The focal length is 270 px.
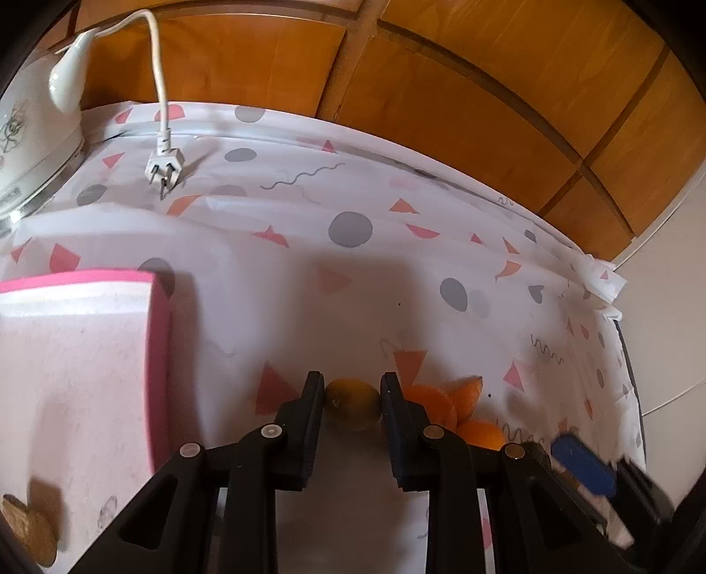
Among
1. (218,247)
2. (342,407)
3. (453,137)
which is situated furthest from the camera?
(453,137)

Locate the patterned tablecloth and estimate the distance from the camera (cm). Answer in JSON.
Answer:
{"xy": [353, 274], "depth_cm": 18.1}

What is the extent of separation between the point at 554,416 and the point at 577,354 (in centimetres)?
12.8

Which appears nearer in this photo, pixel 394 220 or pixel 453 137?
pixel 394 220

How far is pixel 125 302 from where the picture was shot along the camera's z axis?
0.103 m

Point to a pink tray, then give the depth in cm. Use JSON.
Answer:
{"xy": [159, 353], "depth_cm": 9.6}

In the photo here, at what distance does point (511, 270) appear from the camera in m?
0.234

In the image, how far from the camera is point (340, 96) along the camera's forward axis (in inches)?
9.12

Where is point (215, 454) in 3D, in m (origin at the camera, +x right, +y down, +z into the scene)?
(-0.043, 0.046, 0.069)

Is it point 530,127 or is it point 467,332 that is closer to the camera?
point 467,332

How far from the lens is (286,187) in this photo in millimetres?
201

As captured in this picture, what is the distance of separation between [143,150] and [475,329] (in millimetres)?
351

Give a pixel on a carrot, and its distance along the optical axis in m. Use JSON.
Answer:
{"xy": [469, 393], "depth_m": 0.155}

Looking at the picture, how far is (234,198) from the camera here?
0.533ft

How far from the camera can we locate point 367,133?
0.271 meters

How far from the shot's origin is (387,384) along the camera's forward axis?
0.109 m

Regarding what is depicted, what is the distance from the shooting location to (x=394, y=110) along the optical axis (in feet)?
0.809

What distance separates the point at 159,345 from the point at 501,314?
10.28 inches

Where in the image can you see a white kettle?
(27, 128)

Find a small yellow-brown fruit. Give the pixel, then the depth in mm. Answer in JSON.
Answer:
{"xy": [353, 402], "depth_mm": 115}

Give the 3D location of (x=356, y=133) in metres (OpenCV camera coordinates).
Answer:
(0.007, -0.187, 0.247)

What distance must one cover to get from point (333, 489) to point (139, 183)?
0.254 metres
